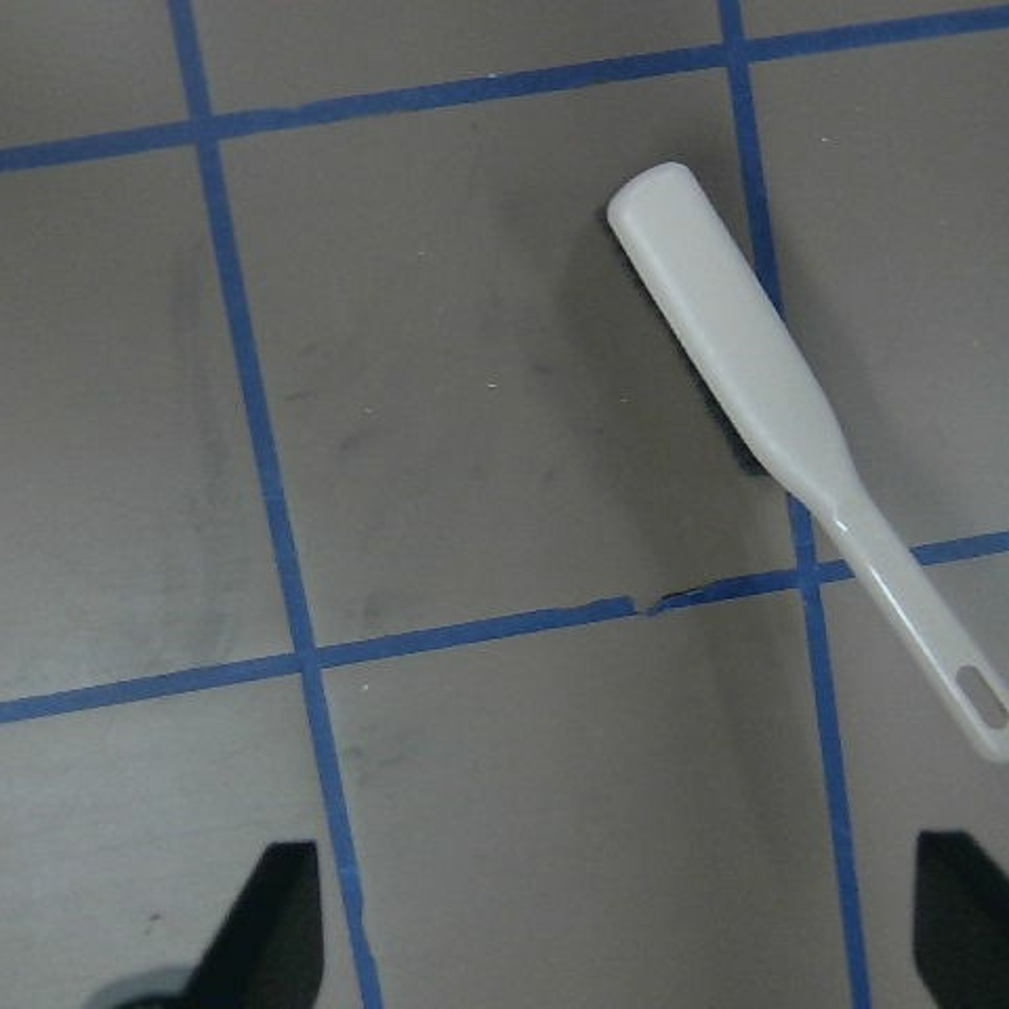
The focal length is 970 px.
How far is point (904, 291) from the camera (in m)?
0.446
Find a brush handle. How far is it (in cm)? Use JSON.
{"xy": [696, 274], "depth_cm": 38.7}
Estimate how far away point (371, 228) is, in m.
0.427
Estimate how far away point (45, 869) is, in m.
0.450
